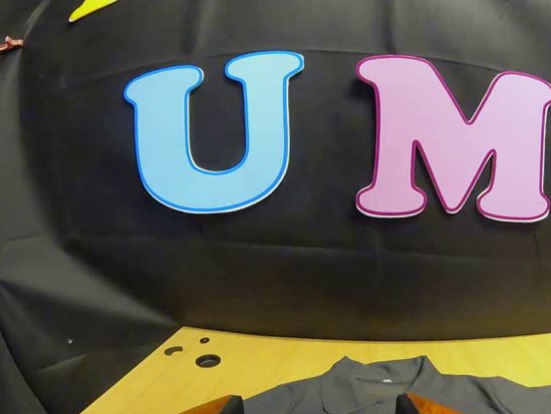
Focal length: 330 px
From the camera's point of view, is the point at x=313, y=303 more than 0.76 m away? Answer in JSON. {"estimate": false}
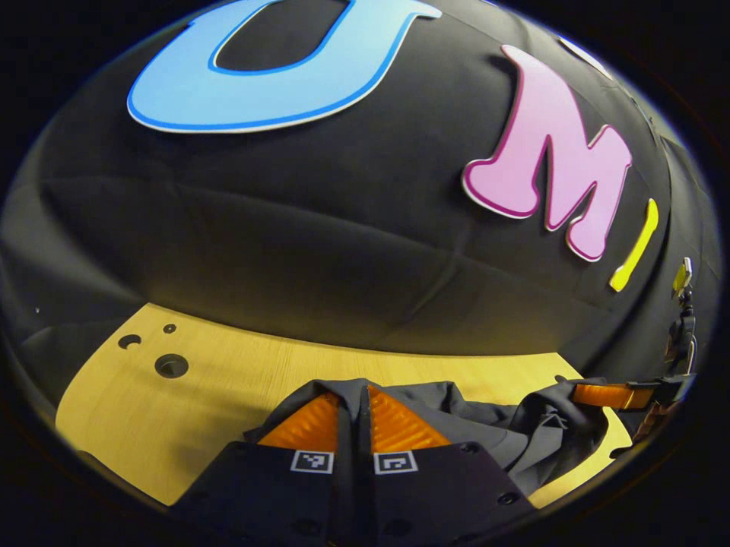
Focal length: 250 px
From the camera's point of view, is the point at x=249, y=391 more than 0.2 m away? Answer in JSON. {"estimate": true}
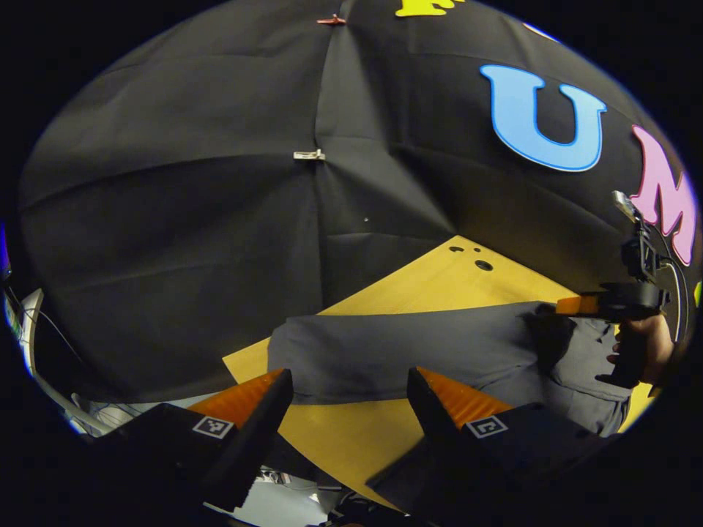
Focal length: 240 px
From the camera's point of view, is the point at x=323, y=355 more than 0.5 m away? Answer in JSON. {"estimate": false}
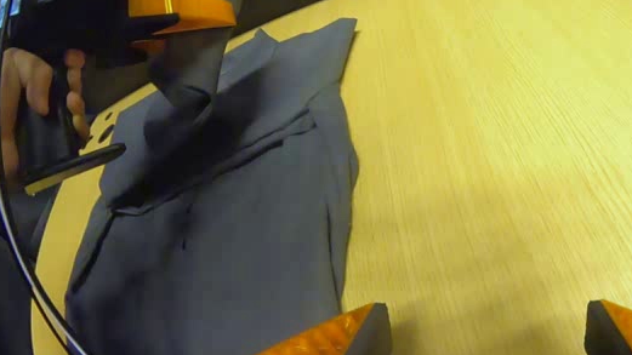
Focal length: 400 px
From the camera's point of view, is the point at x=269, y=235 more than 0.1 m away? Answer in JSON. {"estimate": true}
